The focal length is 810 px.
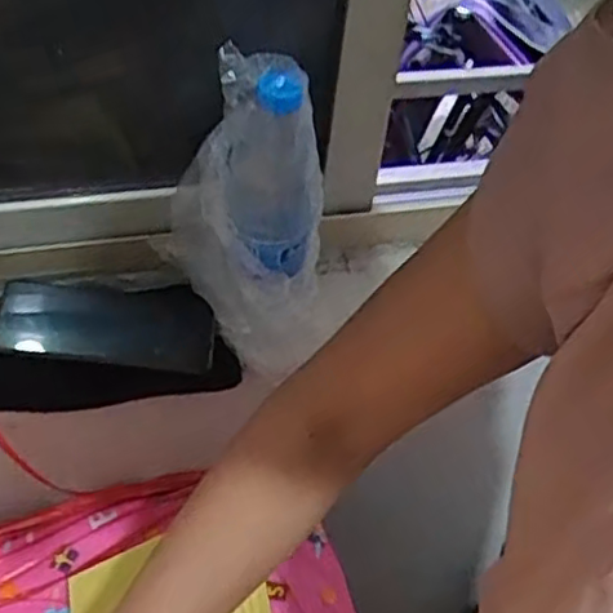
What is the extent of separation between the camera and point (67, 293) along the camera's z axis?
66.8 centimetres

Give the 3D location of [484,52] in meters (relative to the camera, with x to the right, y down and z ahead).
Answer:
(0.362, -0.518, 1.674)

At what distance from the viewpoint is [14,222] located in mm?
620

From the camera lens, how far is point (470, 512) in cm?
93.1

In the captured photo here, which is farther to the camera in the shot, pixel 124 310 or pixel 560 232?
pixel 124 310

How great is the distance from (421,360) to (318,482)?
8.8cm

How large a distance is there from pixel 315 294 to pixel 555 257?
346mm

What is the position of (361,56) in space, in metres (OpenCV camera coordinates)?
(0.041, -0.184, 0.600)

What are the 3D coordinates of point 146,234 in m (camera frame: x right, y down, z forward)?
(-0.130, -0.059, 0.656)

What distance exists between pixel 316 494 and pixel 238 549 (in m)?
0.049

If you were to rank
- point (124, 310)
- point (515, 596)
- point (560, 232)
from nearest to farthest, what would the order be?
point (560, 232) < point (515, 596) < point (124, 310)

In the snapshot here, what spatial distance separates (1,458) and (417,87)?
1.637ft

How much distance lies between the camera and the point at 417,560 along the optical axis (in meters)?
0.923

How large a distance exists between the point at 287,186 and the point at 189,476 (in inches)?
10.96

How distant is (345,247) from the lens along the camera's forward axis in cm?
71.0

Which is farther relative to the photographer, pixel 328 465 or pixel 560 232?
pixel 328 465

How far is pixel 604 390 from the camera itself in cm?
29.4

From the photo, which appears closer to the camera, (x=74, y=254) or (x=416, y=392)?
(x=416, y=392)

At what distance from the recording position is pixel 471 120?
2072 millimetres

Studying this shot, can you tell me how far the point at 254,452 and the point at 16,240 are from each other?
326 mm

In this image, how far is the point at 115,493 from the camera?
0.679m

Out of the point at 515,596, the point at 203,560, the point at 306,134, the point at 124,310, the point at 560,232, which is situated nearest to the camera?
the point at 560,232

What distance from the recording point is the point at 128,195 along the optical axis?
638 mm
